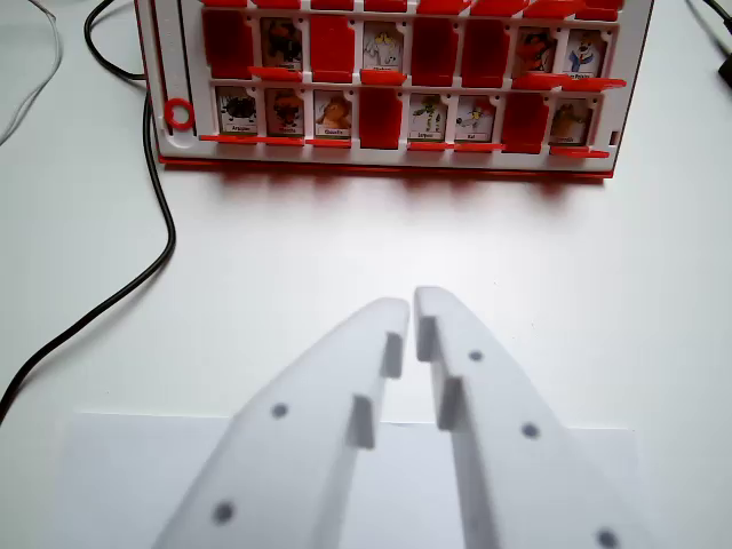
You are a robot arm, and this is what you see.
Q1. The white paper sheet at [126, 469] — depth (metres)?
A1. approx. 0.197 m

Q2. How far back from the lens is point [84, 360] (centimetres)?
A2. approx. 22.0 cm

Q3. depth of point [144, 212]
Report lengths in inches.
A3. approx. 10.3 in

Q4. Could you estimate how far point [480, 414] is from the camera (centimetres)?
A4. approx. 6.3 cm

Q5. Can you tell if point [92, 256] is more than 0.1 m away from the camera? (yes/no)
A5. yes

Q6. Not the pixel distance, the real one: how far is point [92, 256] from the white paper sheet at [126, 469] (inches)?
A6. approx. 5.1 in

